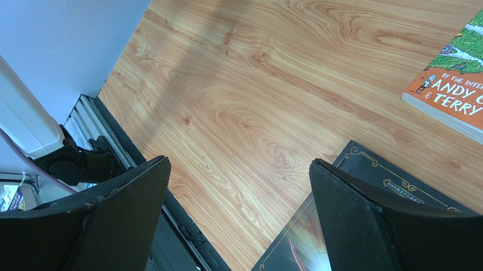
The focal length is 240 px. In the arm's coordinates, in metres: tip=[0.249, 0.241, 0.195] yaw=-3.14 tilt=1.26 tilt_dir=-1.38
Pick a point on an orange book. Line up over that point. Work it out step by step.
Orange book: at (445, 91)
Where the gripper would land: (315, 188)
Error right in the image ≈ 0.139 m
Error up in the image ≈ 0.079 m
Image right, in the arm's axes = (cos(yaw), sin(yaw)) = (cos(-3.14), sin(-3.14)) = (-1.000, -0.002)
Image up, in the arm's axes = (-sin(yaw), cos(yaw)) = (0.002, -1.000)
Move = error right × image right + error up × image up = 0.139 × (-1.000, -0.002) + 0.079 × (0.002, -1.000) = (-0.139, -0.079) m
Goal = tip + move = (0.249, 0.241) + (-0.139, -0.079) = (0.110, 0.162) m
Distance to move = √((-0.139)² + (-0.079)²) = 0.160 m
Lined up already (within 0.02 m)? 0.160 ≥ 0.02, so no
